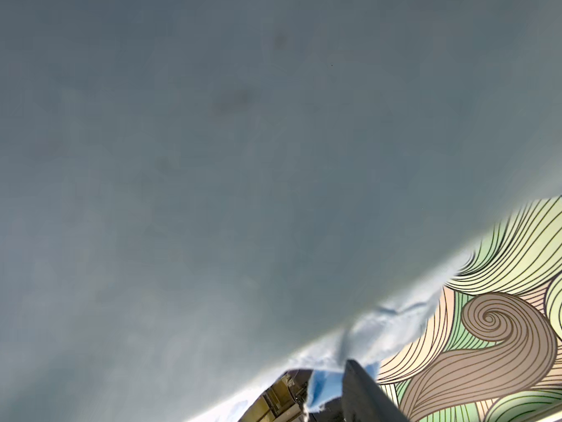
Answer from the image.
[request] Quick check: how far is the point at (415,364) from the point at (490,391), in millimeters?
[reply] Roughly 145 millimeters.
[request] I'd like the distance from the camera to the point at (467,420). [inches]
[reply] Approximately 27.0 inches.
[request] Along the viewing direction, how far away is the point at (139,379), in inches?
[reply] That's 2.8 inches.
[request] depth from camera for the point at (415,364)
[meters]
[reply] Approximately 0.737 meters.
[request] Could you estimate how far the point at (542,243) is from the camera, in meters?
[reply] Somewhere near 0.609 meters.
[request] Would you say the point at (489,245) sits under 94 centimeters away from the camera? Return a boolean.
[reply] true
